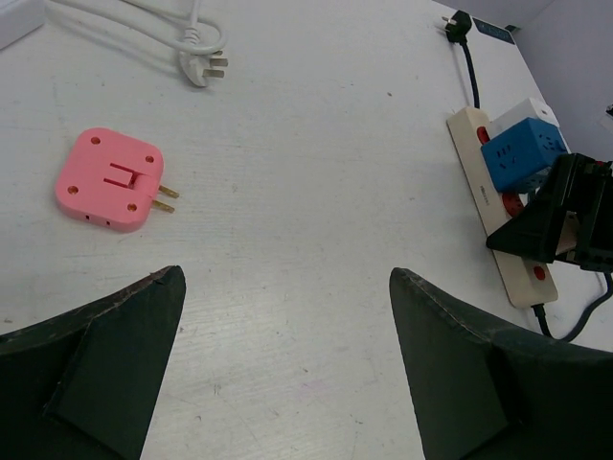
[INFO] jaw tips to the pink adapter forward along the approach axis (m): 0.096
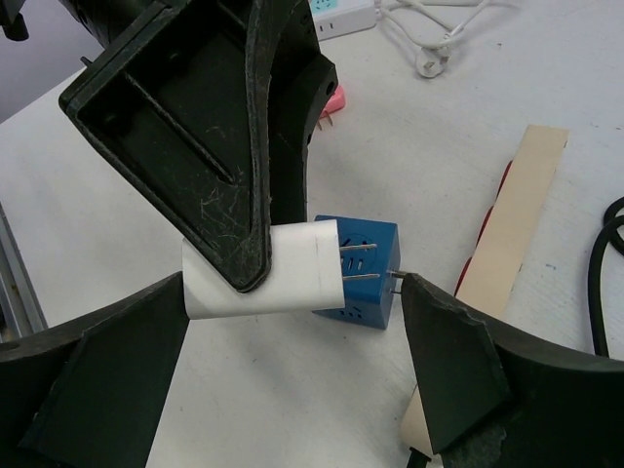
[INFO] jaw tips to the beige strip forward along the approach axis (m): 0.045
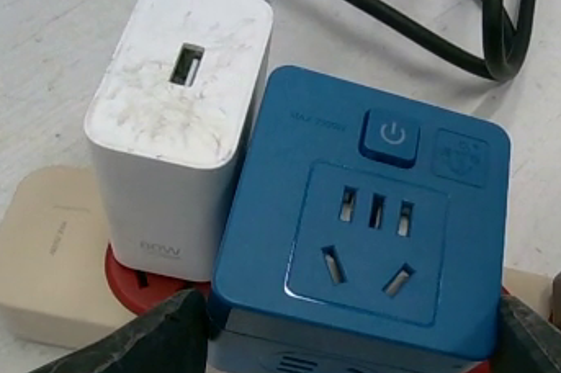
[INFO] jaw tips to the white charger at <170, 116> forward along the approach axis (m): 0.024
